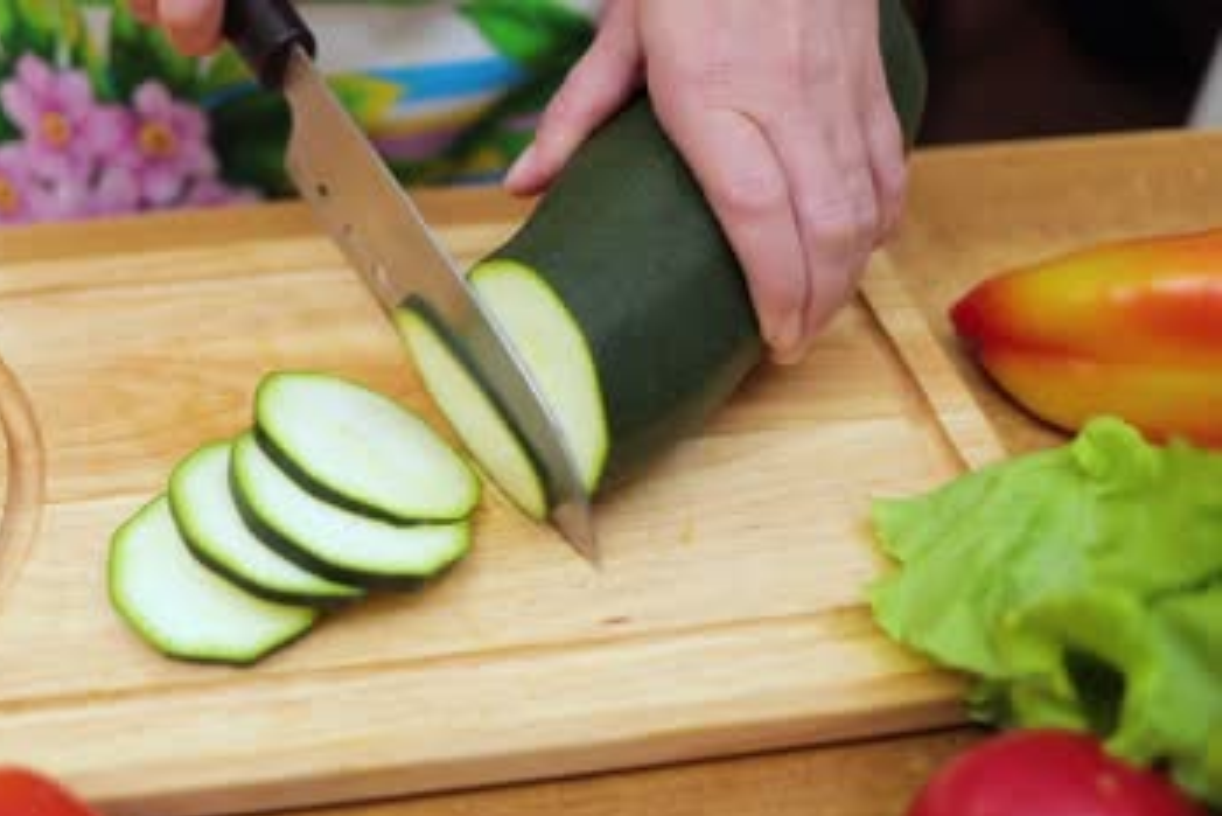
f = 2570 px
How far apart, point to point, are the zucchini slice seen at column 337, row 527 and the wooden cutting board seen at column 386, row 667? Roughly is fine. About 5 cm
how far away is the wooden cutting board from the camera in this shot
Roughly is fine. About 82 cm
Give the depth of the zucchini slice seen at column 337, row 527 relative to the camera. Roughly is fine. About 84 cm
I'd like the distance from the camera to pixel column 383, row 478. Roughly is fine. About 86 cm
Tell me how far into the scene pixel column 176, row 667 sits, measured from the camera. Roughly is fine. About 82 cm
Let me check the distance from pixel column 383, row 478 to pixel column 176, row 667. Roughly is fine. About 10 cm
